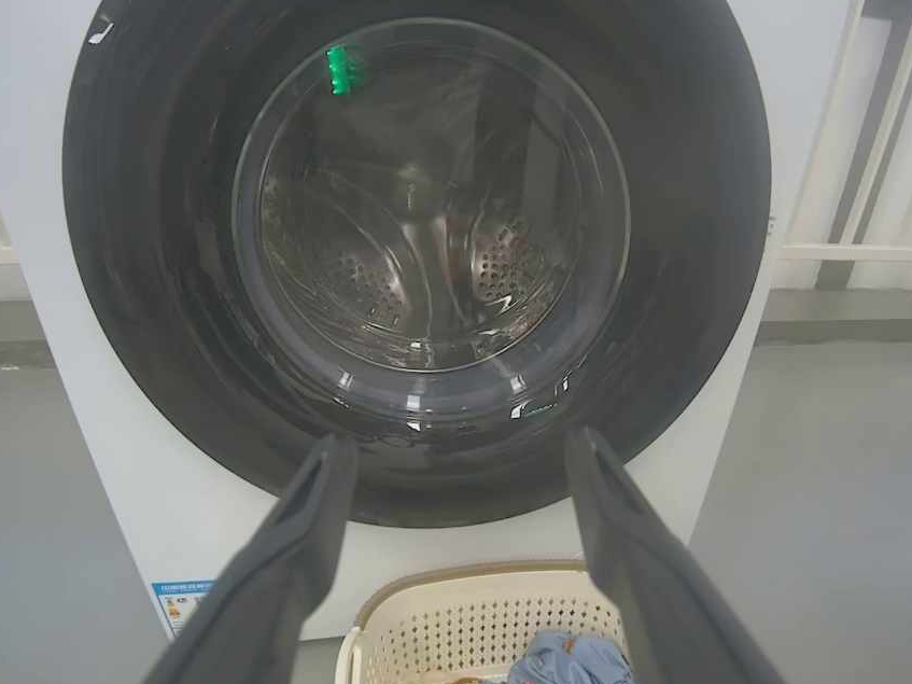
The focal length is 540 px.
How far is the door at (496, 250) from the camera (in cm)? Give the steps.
Physical size ≈ 45.5 cm
Opposite edges: (73, 250), (760, 250)
Apparent size = 760 - 73 = 687 px
Depth = focal length × physical size / apparent size = 540 × 45.5 / 687 = 35.8 cm
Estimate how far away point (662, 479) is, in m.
0.536
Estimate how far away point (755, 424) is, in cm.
100.5
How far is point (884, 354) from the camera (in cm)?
126.1
